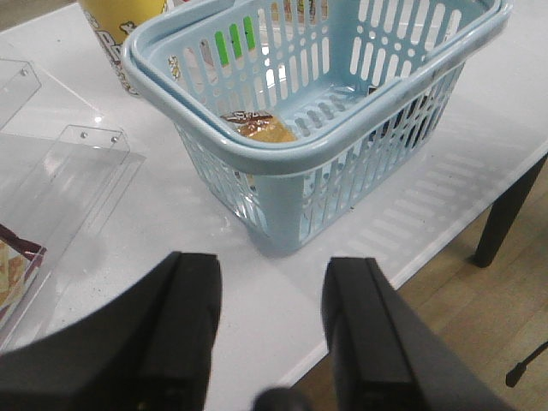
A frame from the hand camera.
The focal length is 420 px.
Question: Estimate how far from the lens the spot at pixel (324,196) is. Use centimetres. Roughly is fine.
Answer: 40 cm

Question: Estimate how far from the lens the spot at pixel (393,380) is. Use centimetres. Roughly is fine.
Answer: 7 cm

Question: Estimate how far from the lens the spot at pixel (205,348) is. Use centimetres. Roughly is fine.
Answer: 8 cm

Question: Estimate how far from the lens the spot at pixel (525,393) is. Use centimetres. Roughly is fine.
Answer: 101 cm

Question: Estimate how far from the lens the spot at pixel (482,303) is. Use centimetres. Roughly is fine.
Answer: 117 cm

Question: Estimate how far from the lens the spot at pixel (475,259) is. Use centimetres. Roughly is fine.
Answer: 124 cm

